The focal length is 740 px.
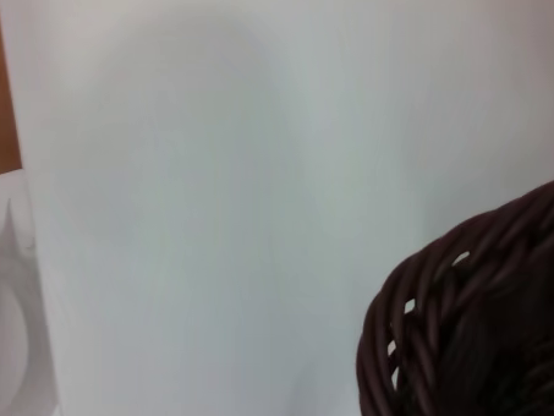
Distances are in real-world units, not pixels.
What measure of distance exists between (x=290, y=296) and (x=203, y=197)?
0.05 metres

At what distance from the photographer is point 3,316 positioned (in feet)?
2.45

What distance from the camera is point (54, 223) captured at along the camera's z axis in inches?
11.57

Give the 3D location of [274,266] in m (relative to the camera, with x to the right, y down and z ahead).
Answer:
(-0.001, 0.022, 0.276)

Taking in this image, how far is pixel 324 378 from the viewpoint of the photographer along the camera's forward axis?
10.41 inches

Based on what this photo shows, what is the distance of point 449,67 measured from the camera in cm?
28.0

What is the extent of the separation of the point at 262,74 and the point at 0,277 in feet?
1.87

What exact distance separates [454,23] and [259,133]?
85 mm

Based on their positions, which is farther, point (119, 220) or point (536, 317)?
point (119, 220)

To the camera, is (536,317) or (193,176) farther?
(193,176)

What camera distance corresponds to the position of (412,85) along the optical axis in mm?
281

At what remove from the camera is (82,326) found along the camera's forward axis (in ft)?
0.93

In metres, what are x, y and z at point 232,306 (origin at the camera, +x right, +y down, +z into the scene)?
(-0.016, 0.037, 0.275)

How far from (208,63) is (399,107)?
7.8cm

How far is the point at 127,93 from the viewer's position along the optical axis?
11.81 inches

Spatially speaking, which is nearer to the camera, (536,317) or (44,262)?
(536,317)

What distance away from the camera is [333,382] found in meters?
0.26

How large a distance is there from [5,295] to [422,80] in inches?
23.38

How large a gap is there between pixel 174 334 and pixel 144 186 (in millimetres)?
59

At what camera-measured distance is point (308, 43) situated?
292mm

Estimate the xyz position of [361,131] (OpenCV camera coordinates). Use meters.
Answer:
(0.032, -0.029, 0.281)
